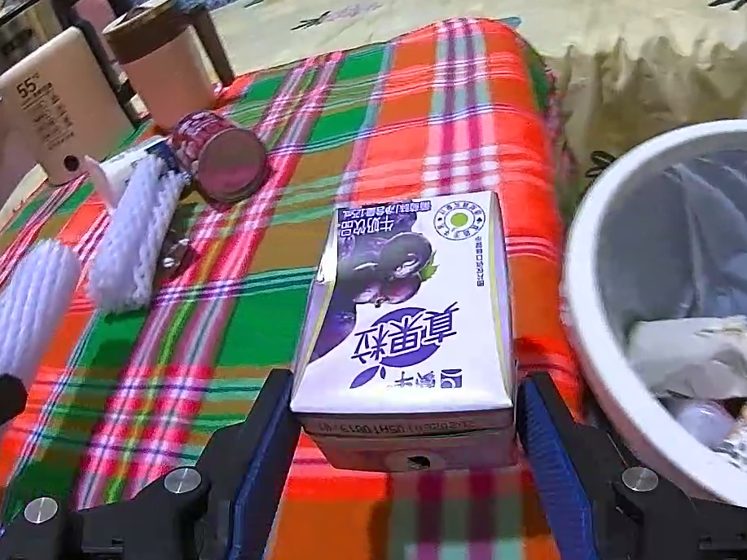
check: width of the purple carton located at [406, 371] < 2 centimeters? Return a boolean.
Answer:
false
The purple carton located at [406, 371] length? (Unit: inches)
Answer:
roughly 2.9 inches
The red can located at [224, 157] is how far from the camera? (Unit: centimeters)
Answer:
roughly 30.6 centimeters
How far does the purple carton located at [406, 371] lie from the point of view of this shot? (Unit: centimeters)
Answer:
roughly 10.5 centimeters
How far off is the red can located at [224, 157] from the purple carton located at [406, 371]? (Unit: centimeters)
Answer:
roughly 24.9 centimeters
